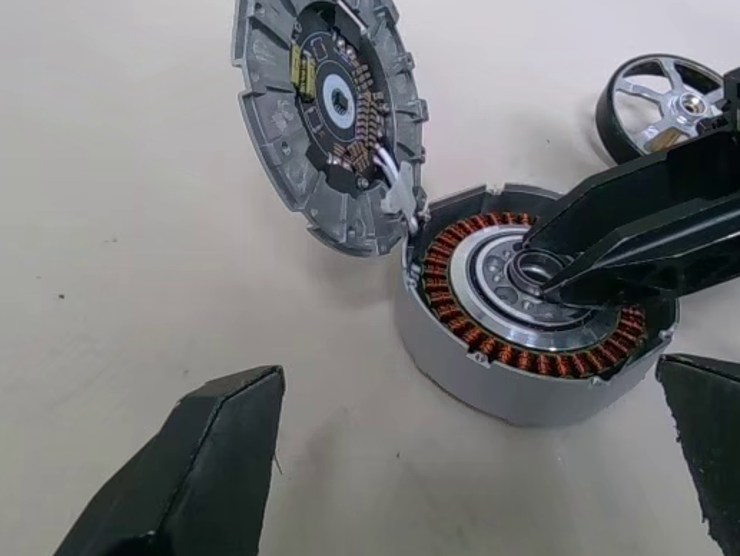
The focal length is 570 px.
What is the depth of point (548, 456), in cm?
15.9
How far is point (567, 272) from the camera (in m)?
0.157
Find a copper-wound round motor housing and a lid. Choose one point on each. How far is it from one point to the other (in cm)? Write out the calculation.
Copper-wound round motor housing: pixel (553, 367), depth ≈ 14.5 cm
Lid: pixel (332, 109), depth ≈ 14.2 cm
Gap across the image ≈ 8.6 cm
Depth gap = 14.5 − 14.2 = 0.3 cm
Distance = √(gap across the image² + depth gap²) = √(8.6² + 0.3²) = 8.6 cm
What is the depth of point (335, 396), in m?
0.157
